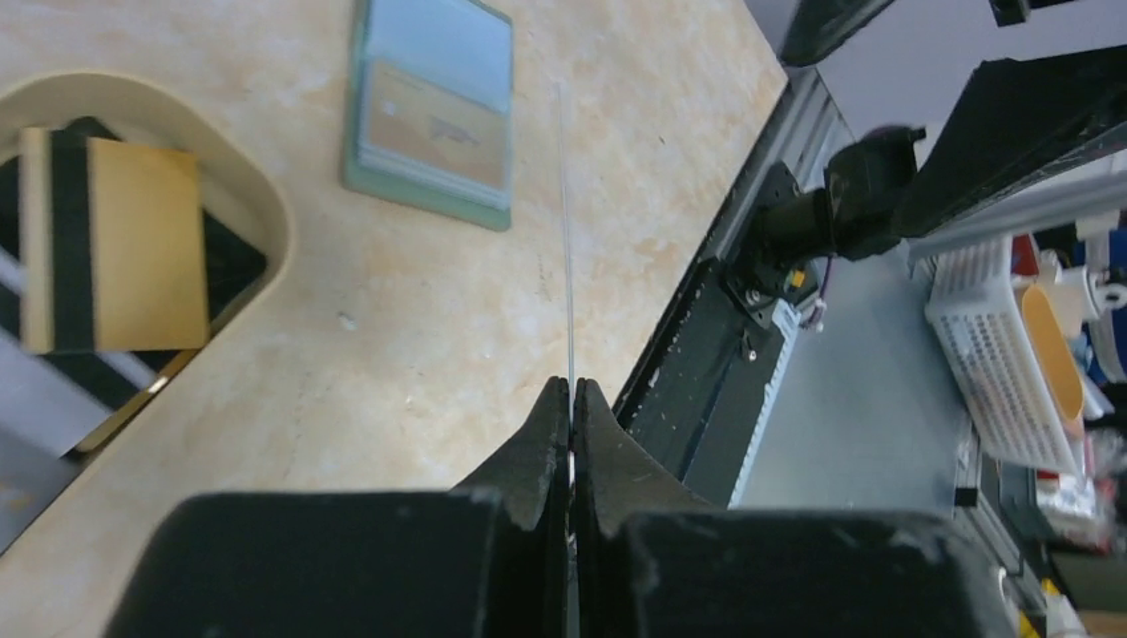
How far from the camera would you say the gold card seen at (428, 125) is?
325 mm

